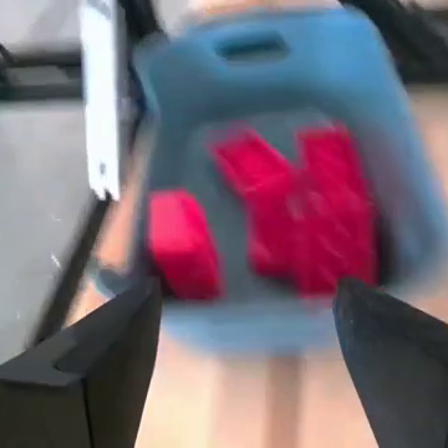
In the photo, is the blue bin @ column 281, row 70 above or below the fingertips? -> above
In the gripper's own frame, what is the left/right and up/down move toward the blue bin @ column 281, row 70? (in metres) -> right: 0.037, then up: 0.059
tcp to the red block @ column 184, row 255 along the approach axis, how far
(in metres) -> 0.065
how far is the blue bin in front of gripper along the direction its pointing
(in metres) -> 0.199
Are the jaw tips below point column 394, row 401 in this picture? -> no
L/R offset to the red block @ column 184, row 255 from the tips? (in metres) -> left: 0.022
